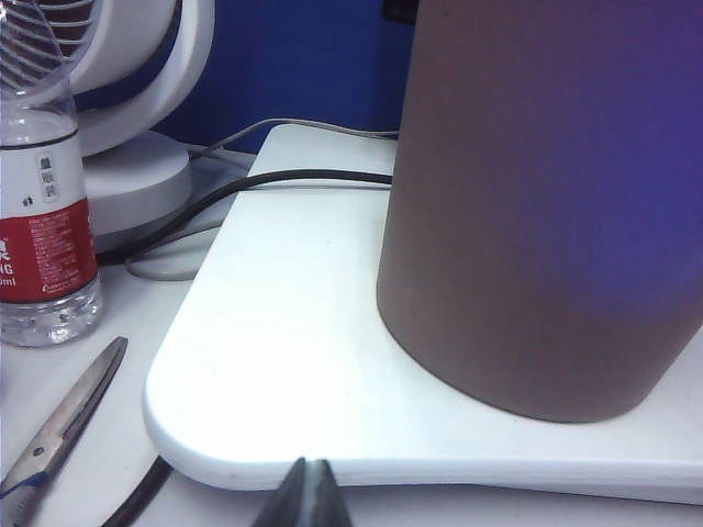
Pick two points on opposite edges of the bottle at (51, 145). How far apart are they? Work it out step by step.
True size ≈ 18.0 cm
Opposite edges: (51, 31), (51, 344)
Size in pixels = 344 - 31 = 313 px
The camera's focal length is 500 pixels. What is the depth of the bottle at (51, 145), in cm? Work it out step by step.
Depth = focal length · true size / size in pixels = 500 · 18.0 / 313 = 28.8 cm
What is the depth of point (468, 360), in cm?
23.6
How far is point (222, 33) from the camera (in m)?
0.554
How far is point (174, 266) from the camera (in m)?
0.399
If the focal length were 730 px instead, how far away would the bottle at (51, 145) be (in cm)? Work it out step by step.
Depth = focal length · true size / size in pixels = 730 · 18.0 / 313 = 42.0 cm
